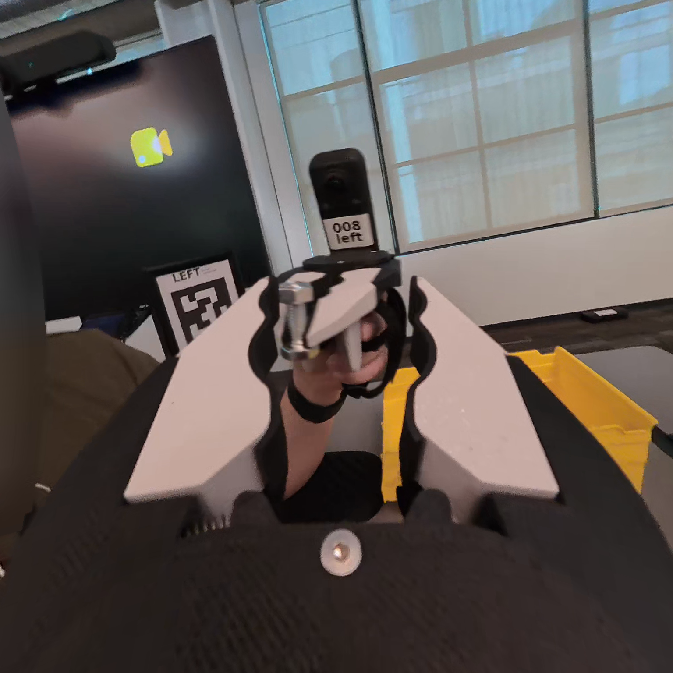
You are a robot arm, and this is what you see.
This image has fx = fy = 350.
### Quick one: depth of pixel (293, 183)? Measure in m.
2.773

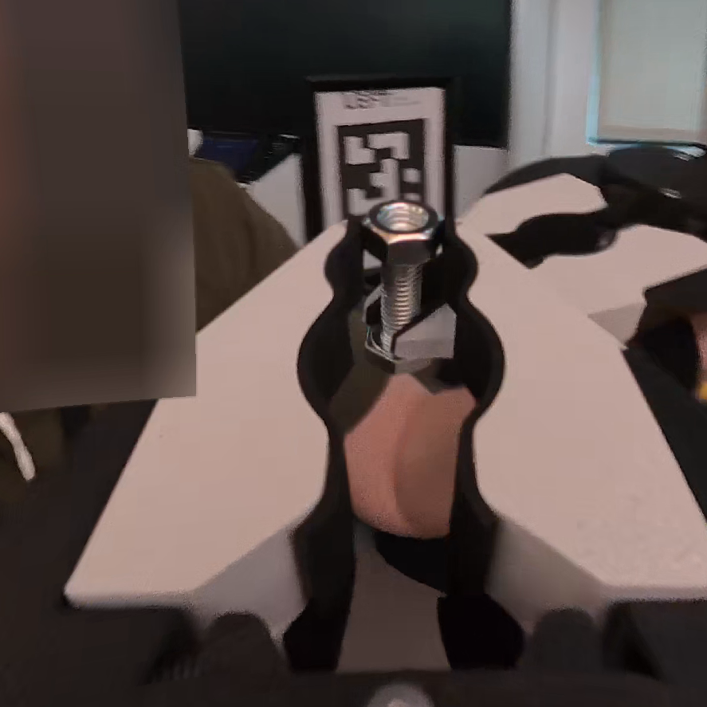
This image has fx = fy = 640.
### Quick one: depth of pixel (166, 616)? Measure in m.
0.067

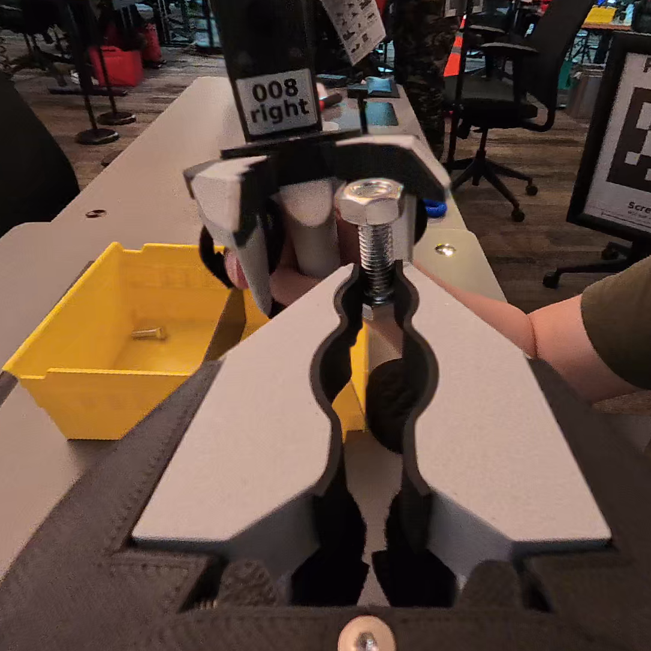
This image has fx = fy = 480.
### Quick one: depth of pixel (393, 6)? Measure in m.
2.102

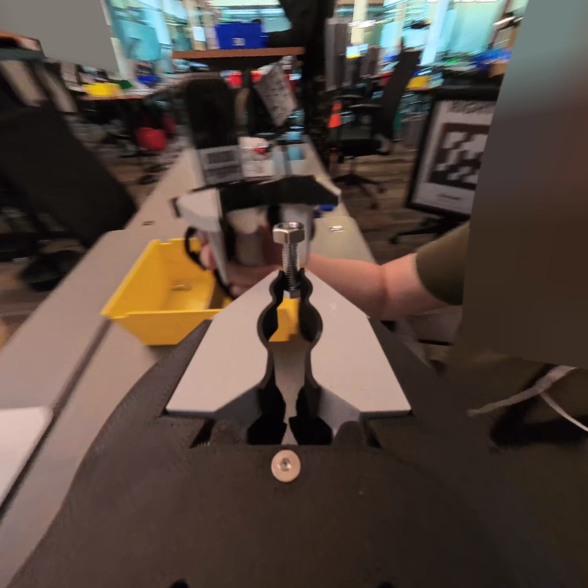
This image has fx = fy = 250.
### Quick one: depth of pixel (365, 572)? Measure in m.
0.038

